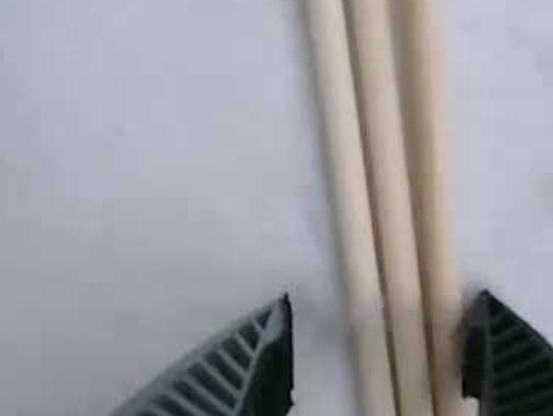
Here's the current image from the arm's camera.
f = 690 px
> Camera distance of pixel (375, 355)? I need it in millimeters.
141
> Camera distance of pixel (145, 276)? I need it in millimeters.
141
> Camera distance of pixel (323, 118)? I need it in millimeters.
127
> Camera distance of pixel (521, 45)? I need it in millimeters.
118
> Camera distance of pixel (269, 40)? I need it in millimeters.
124
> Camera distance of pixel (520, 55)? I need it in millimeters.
118
